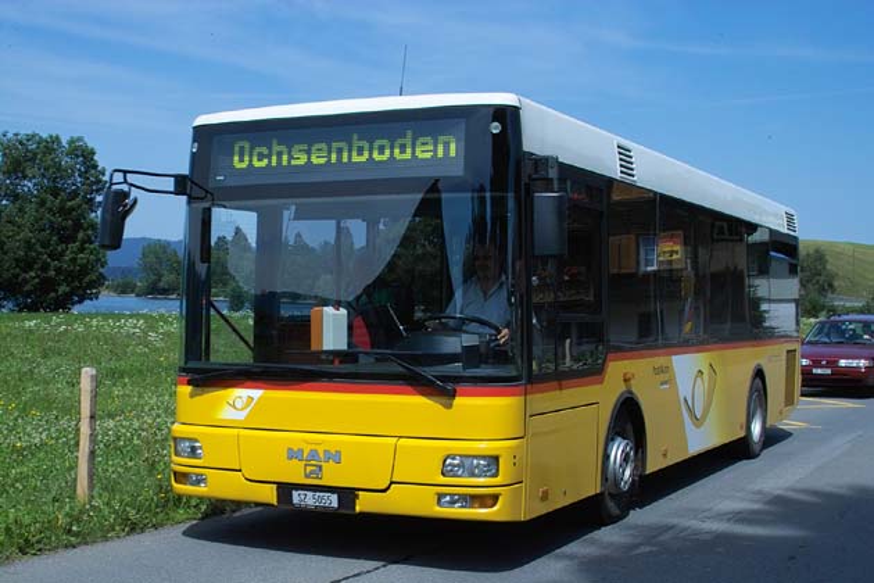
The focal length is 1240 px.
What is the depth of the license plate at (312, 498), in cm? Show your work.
Endpoints: (291, 498), (339, 502)
True size ≈ 27.3 cm
Size in the image = √((339 − 291)² + (502 − 498)²) = 48 px
Distance = focal length × true size ÷ size in the image = 1240 × 27.3 ÷ 48 = 705.2 cm
